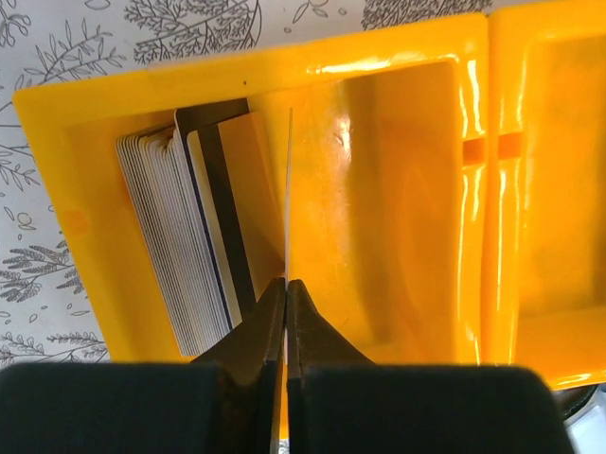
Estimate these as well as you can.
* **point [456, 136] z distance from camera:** 4.4 in.
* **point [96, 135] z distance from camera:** 4.5 in.
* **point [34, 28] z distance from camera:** 6.3 in.
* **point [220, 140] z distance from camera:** 5.4 in.
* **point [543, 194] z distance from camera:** 8.1 in.
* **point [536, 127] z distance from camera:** 7.6 in.
